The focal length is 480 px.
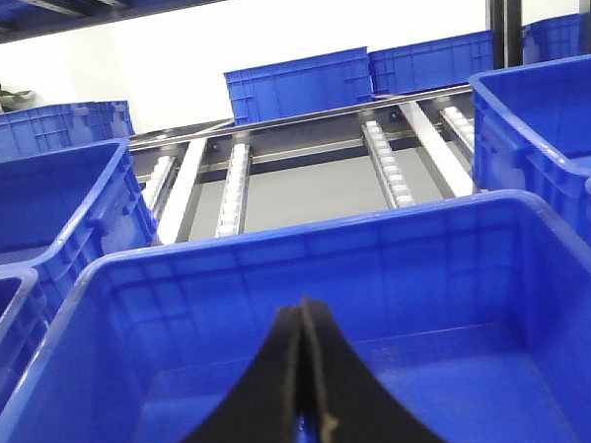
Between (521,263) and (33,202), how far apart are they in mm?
732

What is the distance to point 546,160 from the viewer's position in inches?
20.34

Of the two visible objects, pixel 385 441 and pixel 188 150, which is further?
pixel 188 150

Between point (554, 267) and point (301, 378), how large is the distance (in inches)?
14.97

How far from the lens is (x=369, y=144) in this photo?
102.8cm

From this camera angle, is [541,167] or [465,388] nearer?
[465,388]

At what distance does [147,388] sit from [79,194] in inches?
15.59

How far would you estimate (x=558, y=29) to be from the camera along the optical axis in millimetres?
1694

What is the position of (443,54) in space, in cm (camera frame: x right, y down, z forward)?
(54.5, -61.4, 178.7)

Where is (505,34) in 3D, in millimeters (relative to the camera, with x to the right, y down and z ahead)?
(767, -685, 1774)

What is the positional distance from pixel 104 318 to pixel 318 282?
210mm

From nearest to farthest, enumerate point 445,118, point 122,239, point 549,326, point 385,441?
point 385,441 → point 549,326 → point 122,239 → point 445,118

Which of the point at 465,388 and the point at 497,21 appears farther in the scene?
the point at 497,21

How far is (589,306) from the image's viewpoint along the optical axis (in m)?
0.362

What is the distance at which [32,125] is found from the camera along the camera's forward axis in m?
1.446

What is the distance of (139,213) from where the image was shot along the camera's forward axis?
0.754m

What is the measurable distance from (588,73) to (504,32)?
1182 millimetres

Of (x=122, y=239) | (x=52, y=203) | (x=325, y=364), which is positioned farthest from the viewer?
(x=52, y=203)

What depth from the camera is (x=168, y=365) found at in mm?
550

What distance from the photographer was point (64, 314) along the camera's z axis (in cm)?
41.8

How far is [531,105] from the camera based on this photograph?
2.475 ft

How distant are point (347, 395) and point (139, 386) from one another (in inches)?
19.68

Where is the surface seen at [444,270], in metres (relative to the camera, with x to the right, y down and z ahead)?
(0.149, 0.049, 0.491)
